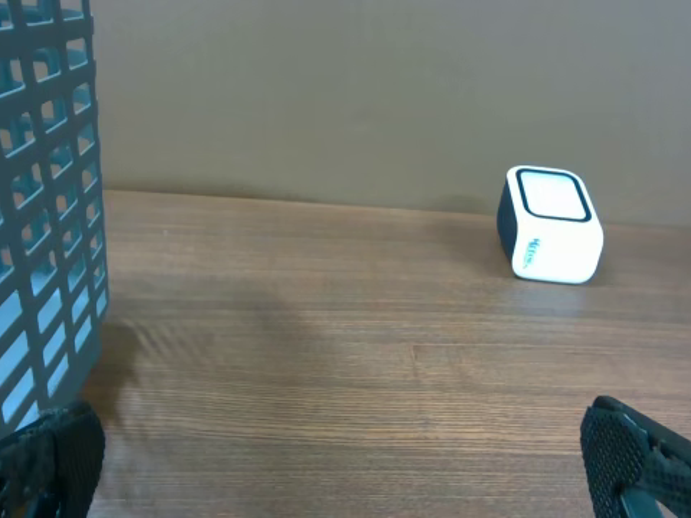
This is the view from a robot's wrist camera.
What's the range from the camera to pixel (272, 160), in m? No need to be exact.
It's 0.61 m away.
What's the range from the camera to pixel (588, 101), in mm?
Close to 571 mm.
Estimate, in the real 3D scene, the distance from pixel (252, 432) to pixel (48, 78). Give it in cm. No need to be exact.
Somewhere around 23 cm.
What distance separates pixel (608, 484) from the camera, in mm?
83 mm or so.
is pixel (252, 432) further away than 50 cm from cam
no
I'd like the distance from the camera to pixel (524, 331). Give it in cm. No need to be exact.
Approximately 42 cm.
